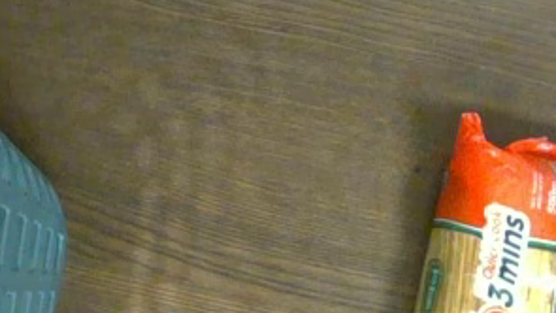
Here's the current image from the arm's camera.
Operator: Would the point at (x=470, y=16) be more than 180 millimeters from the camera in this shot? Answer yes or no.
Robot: yes
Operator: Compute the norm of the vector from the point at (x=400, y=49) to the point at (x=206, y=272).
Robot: about 192 millimeters
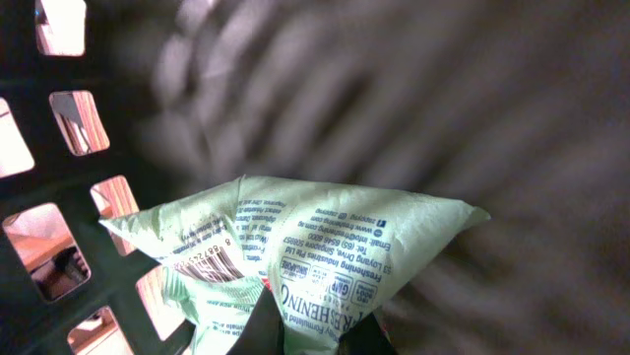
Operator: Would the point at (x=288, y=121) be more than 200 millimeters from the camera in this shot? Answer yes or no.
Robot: no
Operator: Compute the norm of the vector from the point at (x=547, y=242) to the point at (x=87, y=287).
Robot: about 142 millimeters
